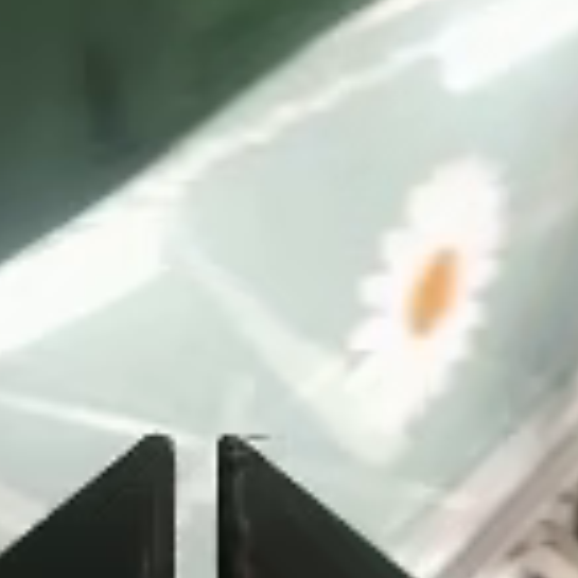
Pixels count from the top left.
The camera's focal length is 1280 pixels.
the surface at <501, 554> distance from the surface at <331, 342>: 261 mm
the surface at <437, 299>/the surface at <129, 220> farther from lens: the surface at <437, 299>
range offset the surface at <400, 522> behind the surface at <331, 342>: 104 mm
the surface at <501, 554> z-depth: 680 mm
